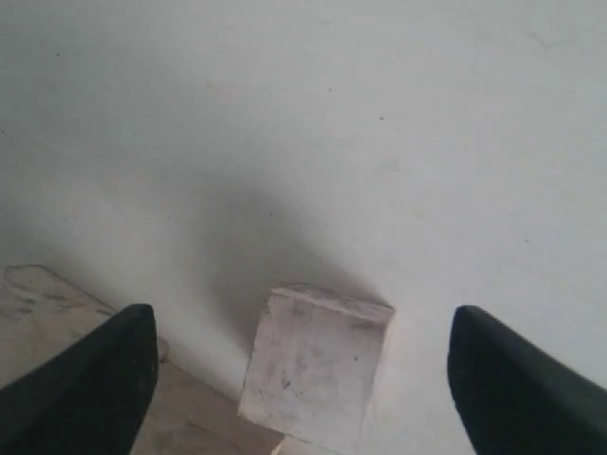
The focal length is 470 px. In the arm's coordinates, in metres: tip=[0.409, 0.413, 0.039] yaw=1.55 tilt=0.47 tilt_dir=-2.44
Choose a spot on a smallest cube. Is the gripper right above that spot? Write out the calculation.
Smallest cube: at (321, 338)
Where the gripper would land: (321, 326)
Gap right in the image ≈ 0.000 m
Gap up in the image ≈ -0.003 m
Image right, in the arm's axes = (cos(yaw), sin(yaw)) = (cos(1.55), sin(1.55)) = (0.021, 1.000)
Image up, in the arm's axes = (-sin(yaw), cos(yaw)) = (-1.000, 0.021)
Move = gap right × image right + gap up × image up = 0.000 × (0.021, 1.000) + (-0.003) × (-1.000, 0.021) = (0.003, 0.000) m
Goal = tip + move = (0.409, 0.413) + (0.003, 0.000) = (0.412, 0.413) m
Distance to move = √(0.003² + 0.000²) = 0.003 m
Lined up (within 0.02 m)? 0.003 < 0.02, so yes
